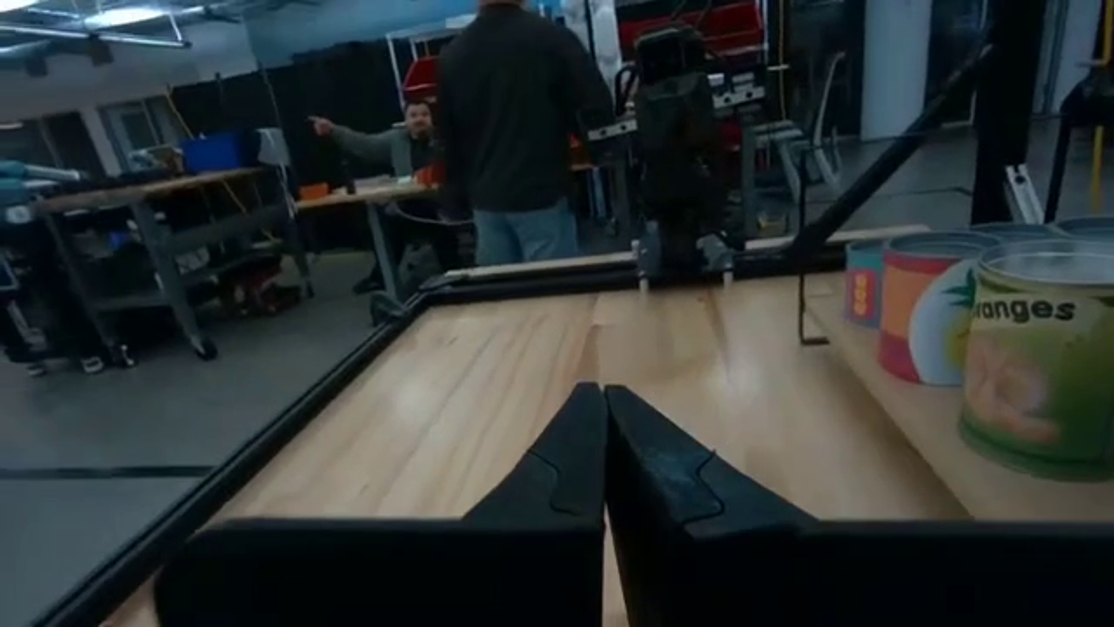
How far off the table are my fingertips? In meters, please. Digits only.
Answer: 0.185
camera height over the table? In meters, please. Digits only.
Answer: 0.242
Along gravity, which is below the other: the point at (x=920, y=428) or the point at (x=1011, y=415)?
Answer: point at (x=920, y=428)
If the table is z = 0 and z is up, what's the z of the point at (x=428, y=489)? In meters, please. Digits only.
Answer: 0.000
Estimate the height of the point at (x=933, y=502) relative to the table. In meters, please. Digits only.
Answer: 0.000
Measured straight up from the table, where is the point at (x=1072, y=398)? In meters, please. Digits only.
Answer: 0.086
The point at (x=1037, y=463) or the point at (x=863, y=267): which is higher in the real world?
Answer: point at (x=863, y=267)
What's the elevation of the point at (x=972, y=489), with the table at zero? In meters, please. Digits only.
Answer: 0.041
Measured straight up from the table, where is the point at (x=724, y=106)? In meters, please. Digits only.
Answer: 0.220
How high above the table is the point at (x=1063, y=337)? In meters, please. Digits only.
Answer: 0.117
